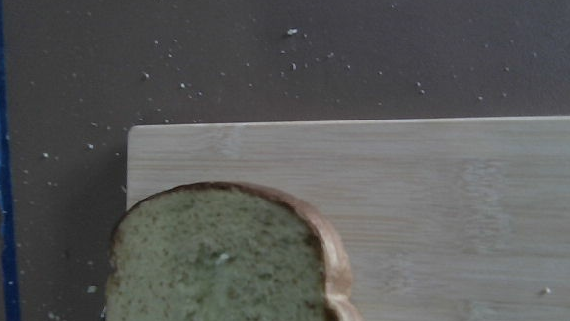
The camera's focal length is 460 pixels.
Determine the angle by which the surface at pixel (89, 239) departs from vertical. 90°
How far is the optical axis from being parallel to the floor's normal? 14°
